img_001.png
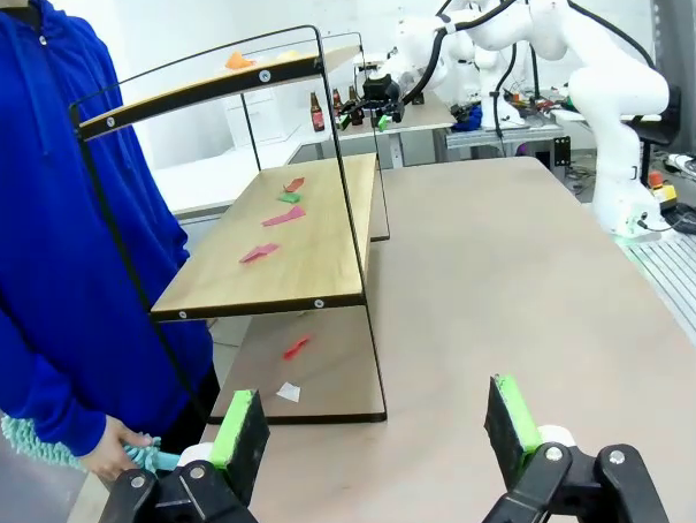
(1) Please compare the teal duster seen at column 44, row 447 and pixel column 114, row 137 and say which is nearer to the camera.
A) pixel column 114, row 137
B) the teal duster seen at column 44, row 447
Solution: B
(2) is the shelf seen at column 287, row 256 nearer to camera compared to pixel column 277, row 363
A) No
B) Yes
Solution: B
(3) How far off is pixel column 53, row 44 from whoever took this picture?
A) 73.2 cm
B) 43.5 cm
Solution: B
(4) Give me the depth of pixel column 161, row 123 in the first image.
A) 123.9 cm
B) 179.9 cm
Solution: B
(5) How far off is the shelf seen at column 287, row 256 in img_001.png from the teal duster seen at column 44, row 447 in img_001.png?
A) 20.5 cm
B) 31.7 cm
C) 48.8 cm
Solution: C
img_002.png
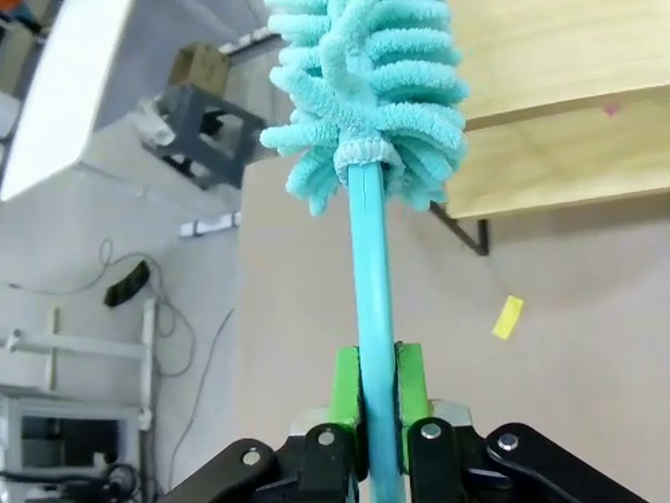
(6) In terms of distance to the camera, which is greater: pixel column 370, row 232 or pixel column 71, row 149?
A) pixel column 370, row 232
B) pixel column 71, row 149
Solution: B
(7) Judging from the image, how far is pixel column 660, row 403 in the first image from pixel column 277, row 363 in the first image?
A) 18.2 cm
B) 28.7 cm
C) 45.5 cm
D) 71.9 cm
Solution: C
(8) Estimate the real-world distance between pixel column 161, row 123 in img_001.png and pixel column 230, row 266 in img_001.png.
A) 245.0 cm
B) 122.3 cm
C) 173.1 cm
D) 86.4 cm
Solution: C
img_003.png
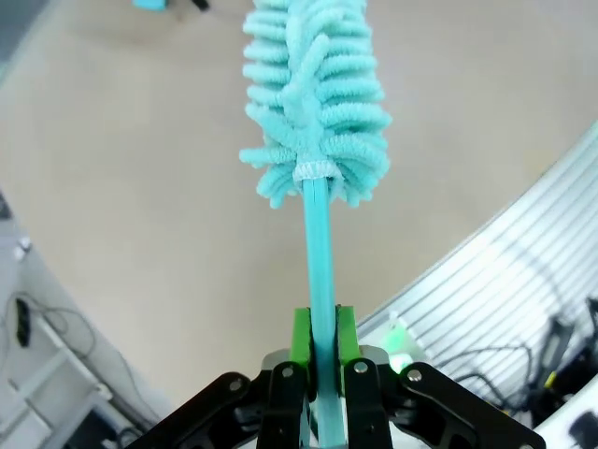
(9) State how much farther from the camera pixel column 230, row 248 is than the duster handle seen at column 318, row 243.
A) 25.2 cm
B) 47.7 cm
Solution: A
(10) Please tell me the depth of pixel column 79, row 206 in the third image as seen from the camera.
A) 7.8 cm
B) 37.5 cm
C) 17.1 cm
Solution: B
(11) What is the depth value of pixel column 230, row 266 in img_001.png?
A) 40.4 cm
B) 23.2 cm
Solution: A
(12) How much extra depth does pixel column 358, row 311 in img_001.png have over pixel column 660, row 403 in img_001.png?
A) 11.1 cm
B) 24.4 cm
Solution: B
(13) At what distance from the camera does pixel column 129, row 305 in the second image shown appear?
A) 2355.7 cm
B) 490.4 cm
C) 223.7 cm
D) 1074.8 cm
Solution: C
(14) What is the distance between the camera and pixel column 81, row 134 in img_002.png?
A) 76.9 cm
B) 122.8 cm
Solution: B
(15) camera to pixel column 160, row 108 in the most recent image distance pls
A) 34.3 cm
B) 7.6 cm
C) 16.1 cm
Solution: A
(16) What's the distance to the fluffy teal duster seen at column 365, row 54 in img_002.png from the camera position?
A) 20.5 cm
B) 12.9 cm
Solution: B
